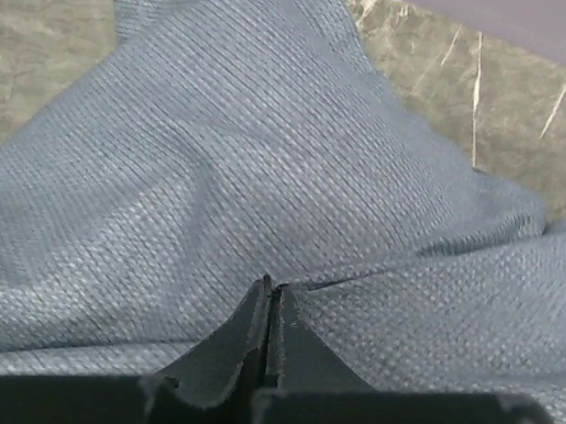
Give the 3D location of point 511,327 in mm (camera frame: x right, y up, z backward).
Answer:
(79, -40, -169)

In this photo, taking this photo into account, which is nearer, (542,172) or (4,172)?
(4,172)

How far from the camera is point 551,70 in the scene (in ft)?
1.293

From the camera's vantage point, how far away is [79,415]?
1.27 inches

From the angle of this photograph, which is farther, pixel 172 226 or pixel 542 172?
pixel 542 172

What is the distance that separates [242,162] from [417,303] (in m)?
0.080

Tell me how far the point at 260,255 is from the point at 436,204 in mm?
71

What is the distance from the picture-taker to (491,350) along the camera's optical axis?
0.164 meters

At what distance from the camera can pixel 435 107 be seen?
0.364 m

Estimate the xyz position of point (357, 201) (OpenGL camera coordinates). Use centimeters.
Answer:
(2.7, 0.4, -18.2)

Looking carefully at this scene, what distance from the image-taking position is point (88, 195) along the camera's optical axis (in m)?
0.191

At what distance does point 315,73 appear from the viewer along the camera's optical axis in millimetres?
203

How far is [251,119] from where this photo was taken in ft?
0.634

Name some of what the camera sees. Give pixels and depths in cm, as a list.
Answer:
- pillowcase [272,141]: 18.8 cm

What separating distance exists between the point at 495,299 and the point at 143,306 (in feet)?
0.406

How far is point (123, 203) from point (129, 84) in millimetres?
54

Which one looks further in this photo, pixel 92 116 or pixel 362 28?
pixel 362 28

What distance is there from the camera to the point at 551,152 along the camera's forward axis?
0.390 meters
